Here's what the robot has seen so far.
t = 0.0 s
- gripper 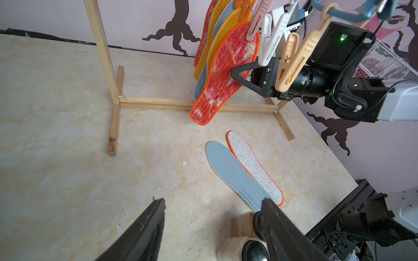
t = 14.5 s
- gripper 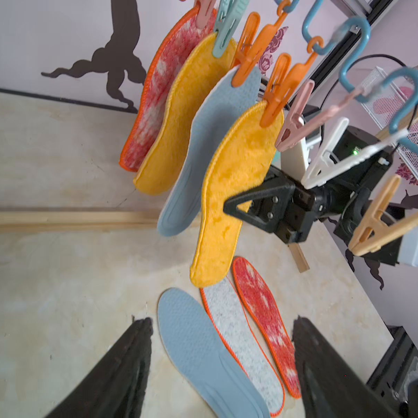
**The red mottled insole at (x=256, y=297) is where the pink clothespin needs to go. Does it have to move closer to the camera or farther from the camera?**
farther

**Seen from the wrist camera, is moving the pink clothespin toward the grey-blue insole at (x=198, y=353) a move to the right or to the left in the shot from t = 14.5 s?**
left

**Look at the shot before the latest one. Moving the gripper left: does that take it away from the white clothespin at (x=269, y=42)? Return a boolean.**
true

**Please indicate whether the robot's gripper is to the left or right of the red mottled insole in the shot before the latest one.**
left

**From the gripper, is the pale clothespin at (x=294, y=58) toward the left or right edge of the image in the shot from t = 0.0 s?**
right

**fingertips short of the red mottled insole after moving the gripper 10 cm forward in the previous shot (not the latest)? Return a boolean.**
true

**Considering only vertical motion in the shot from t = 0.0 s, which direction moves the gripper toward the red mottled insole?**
up

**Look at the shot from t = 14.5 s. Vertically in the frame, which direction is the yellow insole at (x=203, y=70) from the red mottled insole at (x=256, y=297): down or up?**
up

